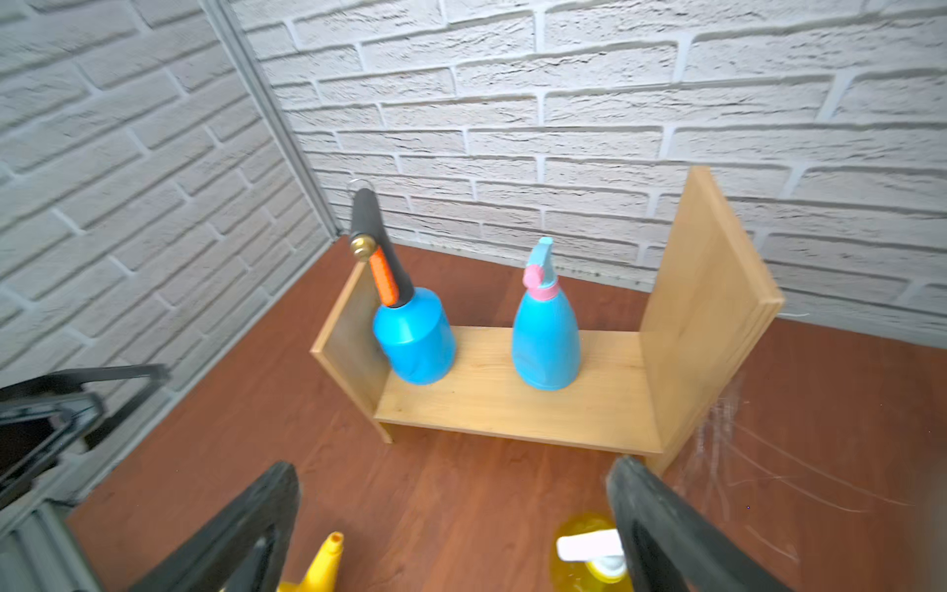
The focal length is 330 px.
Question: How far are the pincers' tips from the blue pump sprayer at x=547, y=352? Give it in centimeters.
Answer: Something like 30.8 cm.

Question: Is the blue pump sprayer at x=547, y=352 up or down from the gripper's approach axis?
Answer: The gripper should go down.

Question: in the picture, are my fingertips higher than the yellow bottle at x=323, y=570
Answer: Yes.

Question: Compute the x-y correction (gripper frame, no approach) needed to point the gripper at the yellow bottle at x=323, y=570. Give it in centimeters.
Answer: It's 13.6 cm left and 29.8 cm down in the gripper's frame.

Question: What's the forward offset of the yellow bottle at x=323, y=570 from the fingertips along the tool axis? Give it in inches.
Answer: I'd say 4.7 in.

